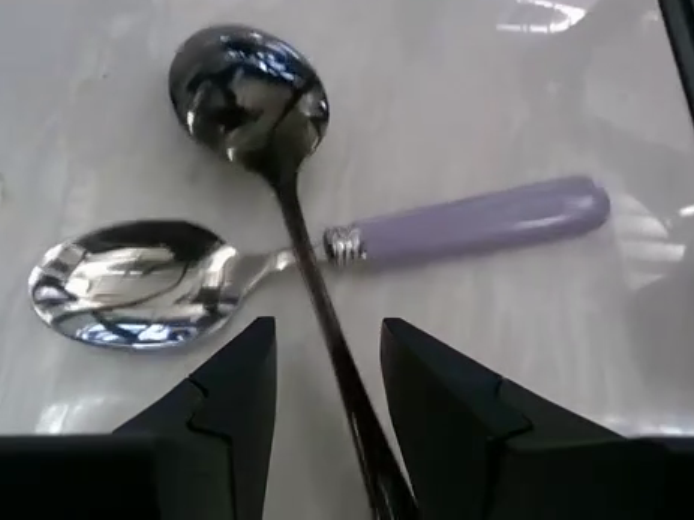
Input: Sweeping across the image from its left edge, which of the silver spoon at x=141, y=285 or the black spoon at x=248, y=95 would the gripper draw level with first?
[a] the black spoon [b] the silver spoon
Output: [b]
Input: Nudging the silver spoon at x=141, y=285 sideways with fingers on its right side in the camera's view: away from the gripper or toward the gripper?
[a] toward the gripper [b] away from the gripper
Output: [b]
